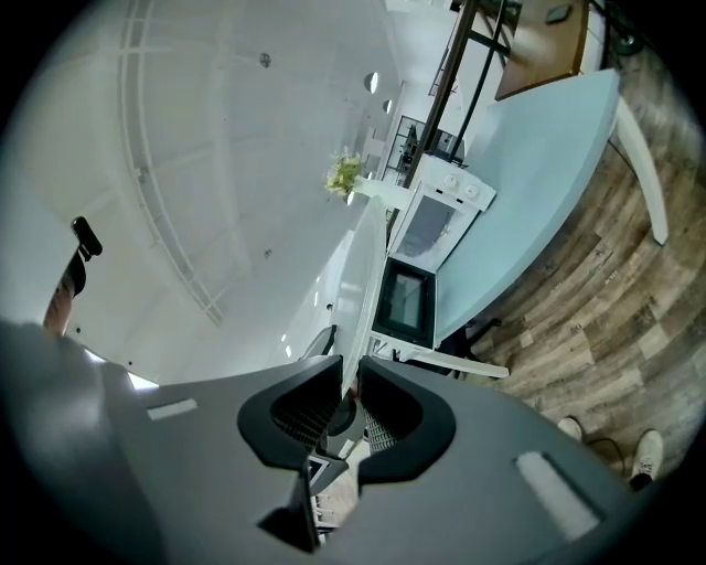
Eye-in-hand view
Report the depth difference of the spot at pixel (470, 329) with respect to the spot at pixel (410, 330). Use inches.
=> 26.5
In this picture, how far from the camera is the spot at pixel (499, 285) (inches)?
=> 13.4
The spot at pixel (248, 198) is it farther from camera than the spot at pixel (499, 353)? Write 1 for yes and 0 for no.
=> 1
How far is the spot at pixel (442, 259) from where the picture was taken (inches)?
=> 25.9
What distance is the spot at pixel (241, 329) from the camera at (inches)?
=> 114.7
Give me the direct distance from the spot at pixel (248, 198) to the spot at pixel (241, 329). Use inches.
=> 101.0
